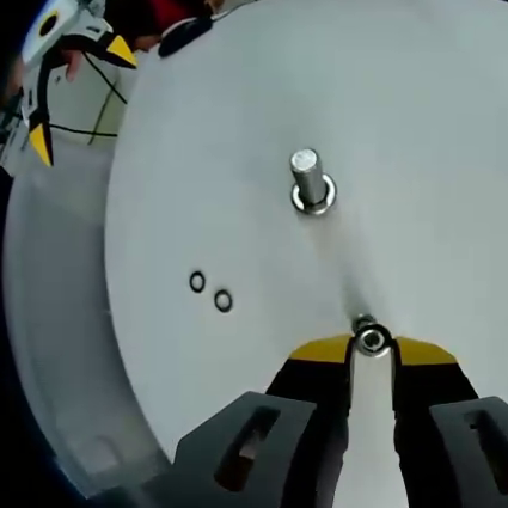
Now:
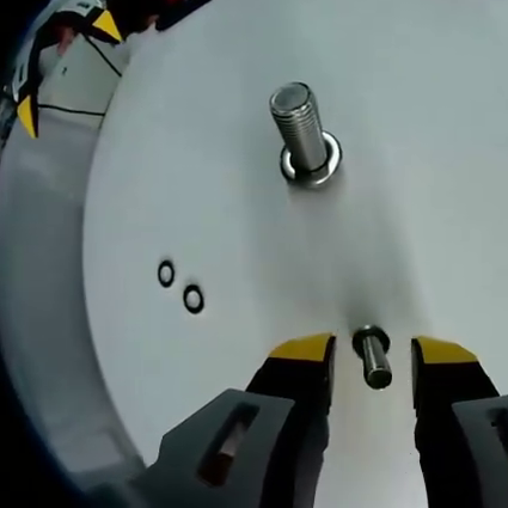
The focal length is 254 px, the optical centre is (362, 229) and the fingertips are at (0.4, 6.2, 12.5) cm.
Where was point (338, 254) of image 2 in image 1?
[338, 267]
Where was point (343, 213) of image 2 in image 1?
[341, 237]
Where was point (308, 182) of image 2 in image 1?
[312, 212]
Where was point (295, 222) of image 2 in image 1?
[303, 243]
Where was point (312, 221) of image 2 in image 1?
[317, 243]
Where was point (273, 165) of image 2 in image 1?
[283, 195]
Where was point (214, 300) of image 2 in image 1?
[241, 302]
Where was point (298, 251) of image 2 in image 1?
[307, 265]
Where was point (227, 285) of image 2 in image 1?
[251, 290]
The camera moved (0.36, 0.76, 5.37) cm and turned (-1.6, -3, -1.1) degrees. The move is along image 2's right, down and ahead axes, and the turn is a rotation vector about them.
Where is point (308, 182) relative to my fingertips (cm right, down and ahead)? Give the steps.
In image 1: (312, 212)
Lens distortion: too large to triangulate
Depth ≈ 13.6 cm
Right of the camera = (x - centre x) · depth / focal length = (308 - 362) · 13.6 / 254 = -2.9 cm
Down from the camera = (y - centre y) · depth / focal length = (182 - 229) · 13.6 / 254 = -2.5 cm
From the fingertips = (right, down, depth) - fingertips = (-2.9, -2.5, 13.6) - (0.4, 6.2, 12.5) = (-3.3, -8.7, 1.1) cm
Between the fingers? no
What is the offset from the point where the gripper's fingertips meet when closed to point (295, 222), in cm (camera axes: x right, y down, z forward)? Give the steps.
In image 1: (303, 243)
Lens distortion: small
Corrected for the turn = (303, 243) rotated by (1.6, 3, 1.1) degrees = (317, 235)
Shift in x = 317 - 295 = 22 px
Pixels from centre = 317 - 362 = -45 px
Depth = (focal length · move right - pixels from centre · move ahead) / shift = (254 · 0.36 - (-45) · 5.37) / 22 = (91.44 - (-241.65)) / 22 = 333.09 / 22 = 15.1 cm
Right of the camera = (x - centre x) · depth / focal length = (295 - 362) · 15.1 / 254 = -4.0 cm
Down from the camera = (y - centre y) · depth / focal length = (222 - 229) · 15.1 / 254 = -0.4 cm
From the fingertips = (right, down, depth) - fingertips = (-4.0, -0.4, 15.1) - (0.4, 6.2, 12.5) = (-4.4, -6.6, 2.6) cm
Between the fingers? no
